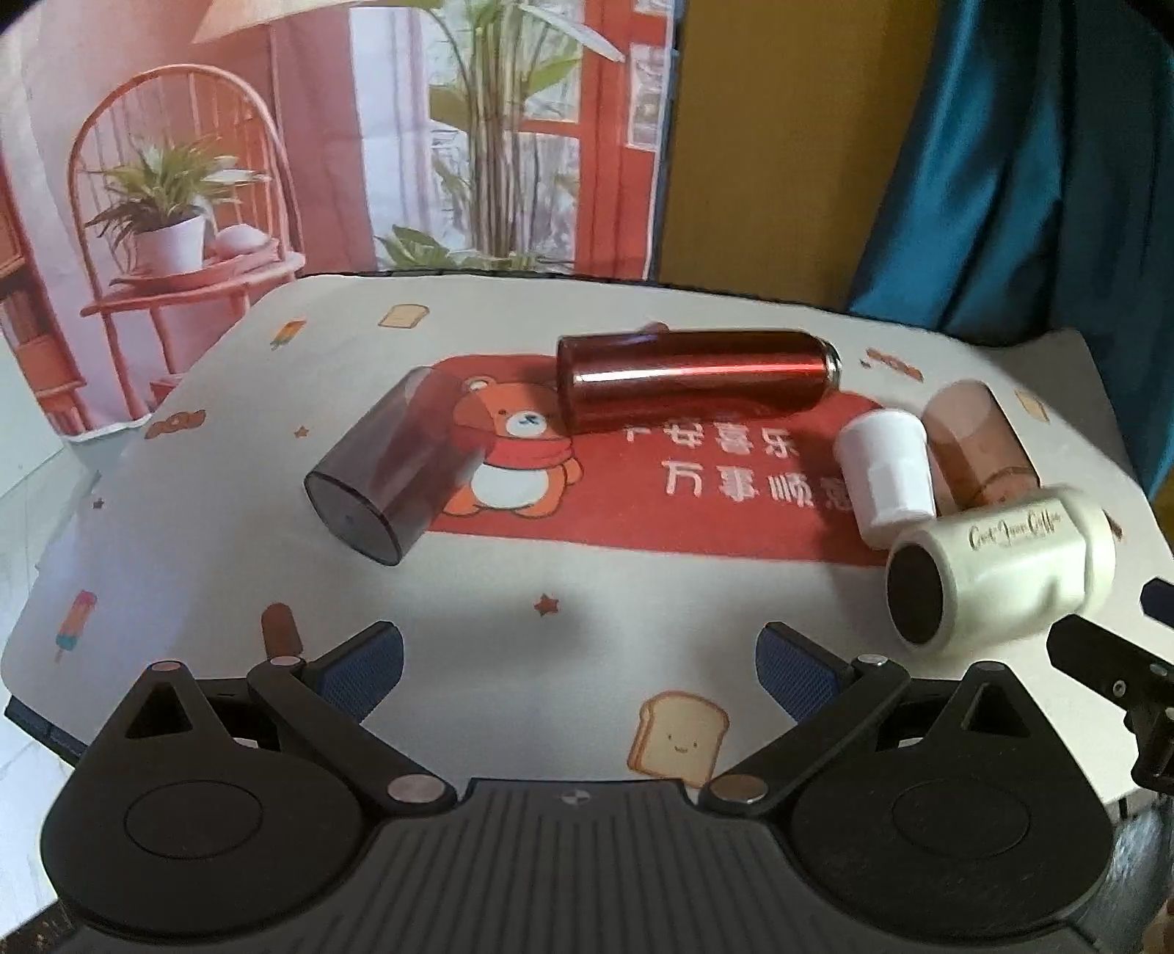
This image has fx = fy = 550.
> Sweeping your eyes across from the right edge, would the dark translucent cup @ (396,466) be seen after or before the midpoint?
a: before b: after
b
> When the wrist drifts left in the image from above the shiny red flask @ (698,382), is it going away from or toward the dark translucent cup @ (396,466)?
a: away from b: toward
b
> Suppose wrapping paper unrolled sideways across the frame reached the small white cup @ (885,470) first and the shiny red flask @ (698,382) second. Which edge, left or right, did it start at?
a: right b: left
a
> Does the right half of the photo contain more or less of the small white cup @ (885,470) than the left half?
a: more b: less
a
